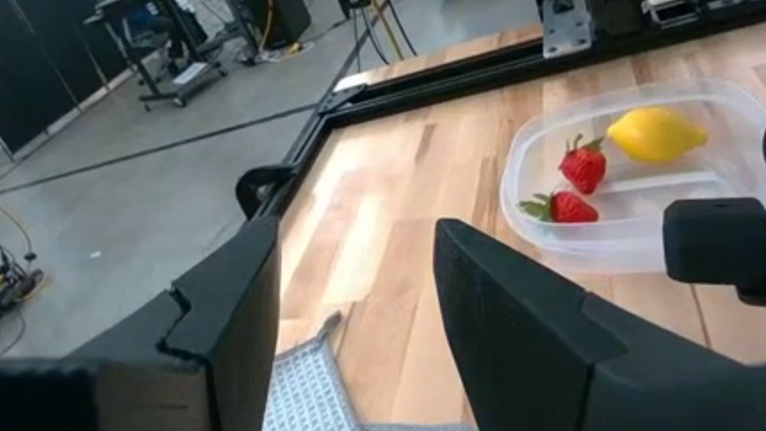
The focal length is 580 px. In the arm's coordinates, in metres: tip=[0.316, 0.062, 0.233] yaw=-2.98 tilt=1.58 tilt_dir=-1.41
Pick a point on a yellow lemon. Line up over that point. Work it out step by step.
Yellow lemon: pixel (658, 134)
Where the gripper would land: below the picture
Offset right in the picture ≈ 0.202 m
Offset up in the picture ≈ 0.315 m
Picture right, in the arm's axes = (cos(yaw), sin(yaw)) = (cos(-2.98), sin(-2.98)) = (-0.987, -0.161)
Picture up, in the arm's axes = (-sin(yaw), cos(yaw)) = (0.161, -0.987)
Move = offset right * picture right + offset up * picture up = 0.202 * (-0.987, -0.161) + 0.315 * (0.161, -0.987) = (-0.149, -0.343) m
Target = tip + move = (0.316, 0.062) + (-0.149, -0.343) = (0.167, -0.281) m
Length of the move = sqrt((-0.149)^2 + (-0.343)^2) = 0.374 m
Lined up before moving (within 0.02 m)? 0.374 >= 0.02, so no
